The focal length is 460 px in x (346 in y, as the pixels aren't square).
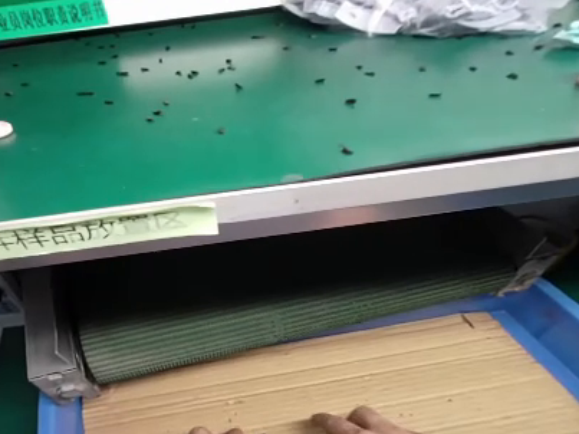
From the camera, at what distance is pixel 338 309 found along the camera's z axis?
17.07 inches

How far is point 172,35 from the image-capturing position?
1.176ft

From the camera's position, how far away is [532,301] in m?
0.584

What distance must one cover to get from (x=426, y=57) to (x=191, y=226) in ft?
0.668

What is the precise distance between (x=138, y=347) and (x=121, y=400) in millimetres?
134

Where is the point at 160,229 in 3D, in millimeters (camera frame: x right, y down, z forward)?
(-48, 6, 165)

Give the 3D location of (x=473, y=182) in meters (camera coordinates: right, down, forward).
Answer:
(0.064, -0.015, 0.189)

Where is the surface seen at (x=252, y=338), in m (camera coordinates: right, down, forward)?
(-0.035, 0.149, 0.409)

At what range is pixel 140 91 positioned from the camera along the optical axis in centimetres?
25.8

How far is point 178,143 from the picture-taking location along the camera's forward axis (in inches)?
7.81

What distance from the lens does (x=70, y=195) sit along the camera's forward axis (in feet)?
0.529

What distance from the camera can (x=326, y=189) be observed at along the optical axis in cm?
17.5

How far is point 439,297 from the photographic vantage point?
475 millimetres

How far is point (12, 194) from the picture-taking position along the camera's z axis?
161mm

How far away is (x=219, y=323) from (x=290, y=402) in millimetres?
158
